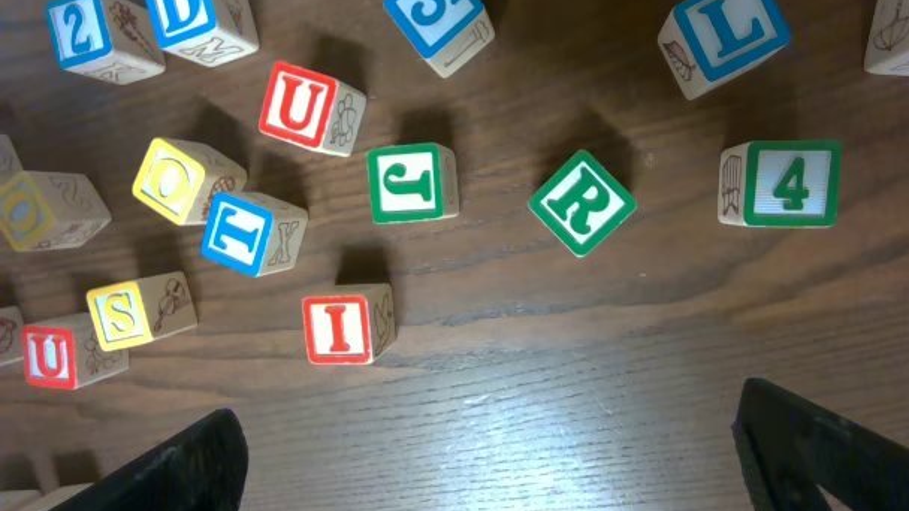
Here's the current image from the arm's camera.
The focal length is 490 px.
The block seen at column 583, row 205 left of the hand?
No.

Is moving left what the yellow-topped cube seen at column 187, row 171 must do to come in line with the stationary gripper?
No.

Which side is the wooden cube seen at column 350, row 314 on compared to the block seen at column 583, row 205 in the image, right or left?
Left.

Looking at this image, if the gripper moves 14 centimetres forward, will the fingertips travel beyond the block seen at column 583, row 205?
Yes.

